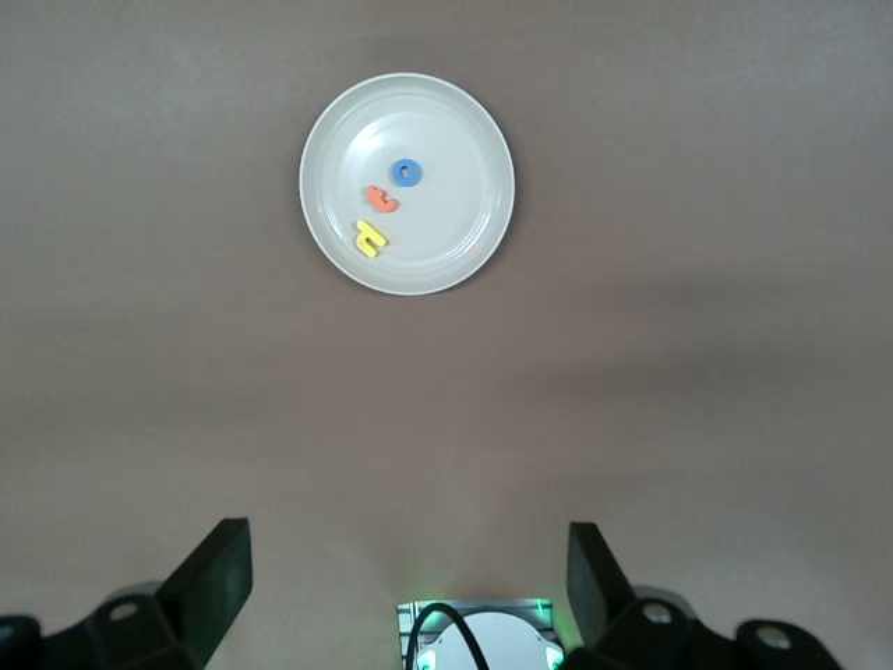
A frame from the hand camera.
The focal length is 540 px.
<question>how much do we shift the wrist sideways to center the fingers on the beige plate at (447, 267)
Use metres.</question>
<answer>Right by 0.012 m</answer>
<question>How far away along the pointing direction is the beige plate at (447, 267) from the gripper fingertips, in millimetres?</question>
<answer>381 mm</answer>
